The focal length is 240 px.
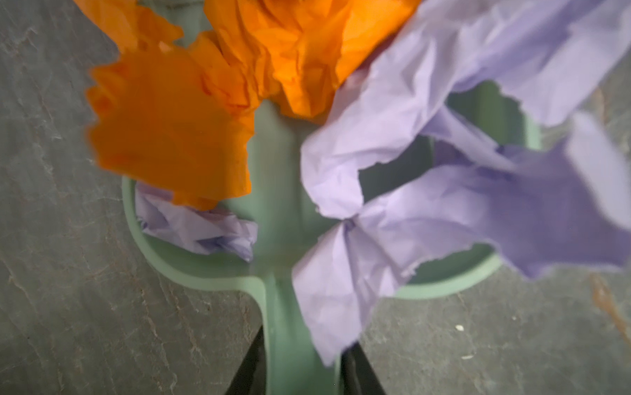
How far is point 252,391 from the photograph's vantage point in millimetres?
60

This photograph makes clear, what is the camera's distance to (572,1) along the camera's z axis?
0.05m

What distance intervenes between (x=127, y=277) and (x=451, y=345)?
181 mm

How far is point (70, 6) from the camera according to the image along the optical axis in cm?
10.9

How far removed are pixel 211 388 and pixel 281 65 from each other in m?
0.17

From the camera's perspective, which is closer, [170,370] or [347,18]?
[347,18]

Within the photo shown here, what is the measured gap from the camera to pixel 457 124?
0.06 meters

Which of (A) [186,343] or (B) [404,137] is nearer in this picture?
(B) [404,137]

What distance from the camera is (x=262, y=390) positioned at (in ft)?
0.22

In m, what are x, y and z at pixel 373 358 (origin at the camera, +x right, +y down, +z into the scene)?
(0.031, 0.081, 0.128)

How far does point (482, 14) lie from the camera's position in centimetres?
5.2

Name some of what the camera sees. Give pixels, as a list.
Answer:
- green dustpan (190, 273)

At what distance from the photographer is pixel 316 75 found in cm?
8.3

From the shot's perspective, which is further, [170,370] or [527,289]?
[170,370]

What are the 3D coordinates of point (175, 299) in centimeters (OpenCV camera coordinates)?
(-8.1, 5.4, 13.2)

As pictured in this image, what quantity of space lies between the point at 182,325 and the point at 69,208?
89mm

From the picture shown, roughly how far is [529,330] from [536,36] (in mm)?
125

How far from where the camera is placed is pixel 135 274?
0.13m
